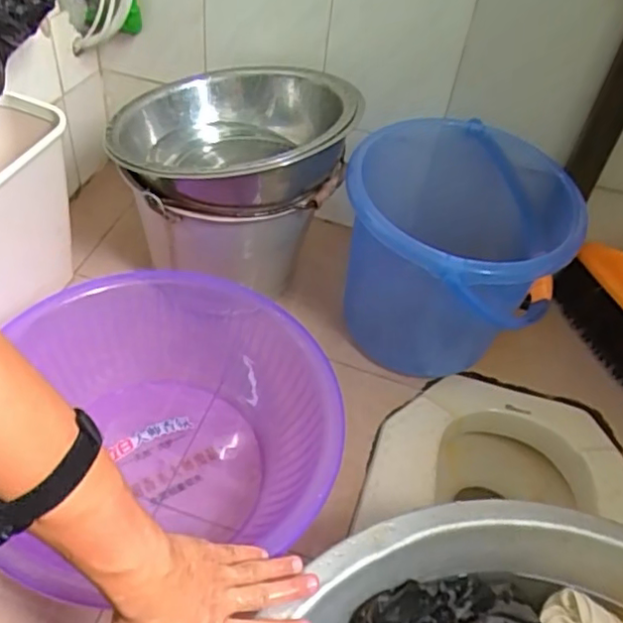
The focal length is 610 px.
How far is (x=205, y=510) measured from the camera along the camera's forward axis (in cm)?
75.8

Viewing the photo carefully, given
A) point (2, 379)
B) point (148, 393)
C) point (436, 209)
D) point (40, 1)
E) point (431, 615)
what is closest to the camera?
point (2, 379)

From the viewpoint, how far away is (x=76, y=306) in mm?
813

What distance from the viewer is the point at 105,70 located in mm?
1050

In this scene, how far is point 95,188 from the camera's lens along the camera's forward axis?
1.10 m

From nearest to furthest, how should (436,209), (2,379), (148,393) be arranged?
(2,379), (148,393), (436,209)

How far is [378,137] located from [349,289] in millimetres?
225

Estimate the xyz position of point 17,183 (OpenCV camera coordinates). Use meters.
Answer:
(-0.362, -0.158, 0.750)

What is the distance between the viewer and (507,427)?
930mm

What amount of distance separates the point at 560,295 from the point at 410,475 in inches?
16.94

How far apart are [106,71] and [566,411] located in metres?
0.94

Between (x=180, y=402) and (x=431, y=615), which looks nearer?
(x=431, y=615)

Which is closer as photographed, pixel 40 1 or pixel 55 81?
pixel 40 1

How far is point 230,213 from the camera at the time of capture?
756 millimetres

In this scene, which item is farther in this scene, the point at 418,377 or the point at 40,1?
the point at 418,377

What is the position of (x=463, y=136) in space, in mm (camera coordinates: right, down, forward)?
(224, -257, 895)

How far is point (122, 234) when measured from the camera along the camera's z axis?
1136 mm

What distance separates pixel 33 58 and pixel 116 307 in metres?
0.37

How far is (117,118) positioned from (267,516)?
1.811 ft

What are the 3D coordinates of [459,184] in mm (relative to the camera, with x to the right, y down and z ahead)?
(232, -199, 953)

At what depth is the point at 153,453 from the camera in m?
0.81

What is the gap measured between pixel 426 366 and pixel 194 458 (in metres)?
0.36

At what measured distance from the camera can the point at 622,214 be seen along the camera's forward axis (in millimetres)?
936
